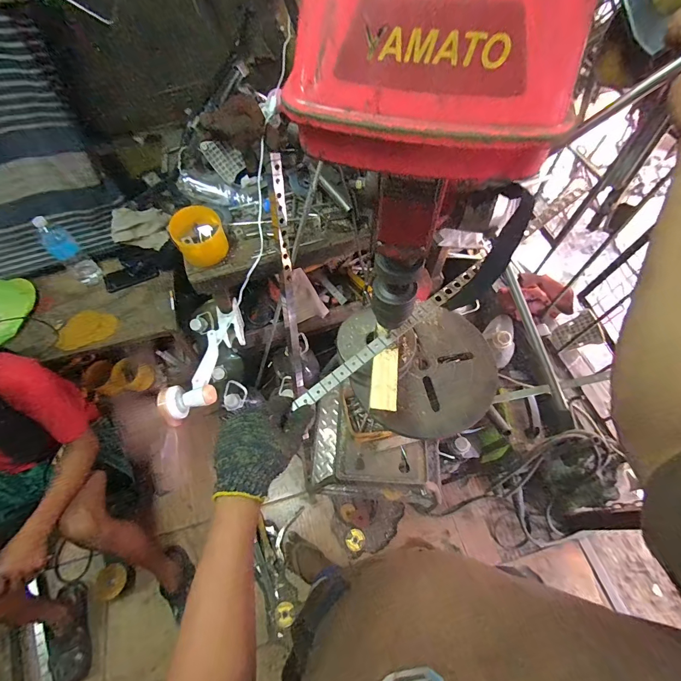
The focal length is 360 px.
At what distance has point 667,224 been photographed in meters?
0.249

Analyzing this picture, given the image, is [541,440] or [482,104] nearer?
[482,104]

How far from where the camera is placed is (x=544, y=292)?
1052 mm

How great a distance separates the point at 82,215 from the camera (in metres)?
1.093

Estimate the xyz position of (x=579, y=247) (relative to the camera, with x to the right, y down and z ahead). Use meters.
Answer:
(1.366, -0.530, 2.054)

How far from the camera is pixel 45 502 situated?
2.845 ft

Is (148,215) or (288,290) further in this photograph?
(148,215)

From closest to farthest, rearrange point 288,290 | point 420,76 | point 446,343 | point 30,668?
point 420,76 → point 446,343 → point 288,290 → point 30,668

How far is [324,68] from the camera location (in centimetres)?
18.5

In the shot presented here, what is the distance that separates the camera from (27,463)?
1.056m

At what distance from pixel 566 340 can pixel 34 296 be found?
1.651 metres

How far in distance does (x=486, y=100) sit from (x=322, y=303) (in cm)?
98.4

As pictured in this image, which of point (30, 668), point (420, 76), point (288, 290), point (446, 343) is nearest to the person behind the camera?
point (420, 76)

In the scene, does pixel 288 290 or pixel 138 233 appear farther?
pixel 138 233

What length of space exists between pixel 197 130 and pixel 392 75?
29.77 inches

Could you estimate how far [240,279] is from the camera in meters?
0.891

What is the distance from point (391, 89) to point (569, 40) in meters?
0.084

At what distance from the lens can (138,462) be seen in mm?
1225

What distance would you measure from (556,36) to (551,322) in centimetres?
114.4

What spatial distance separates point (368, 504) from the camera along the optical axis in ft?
4.303

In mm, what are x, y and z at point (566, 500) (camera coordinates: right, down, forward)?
(759, 537, 1205)

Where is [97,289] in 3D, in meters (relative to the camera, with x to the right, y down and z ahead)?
(-0.807, -0.168, 1.193)

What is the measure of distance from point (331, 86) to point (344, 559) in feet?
4.424
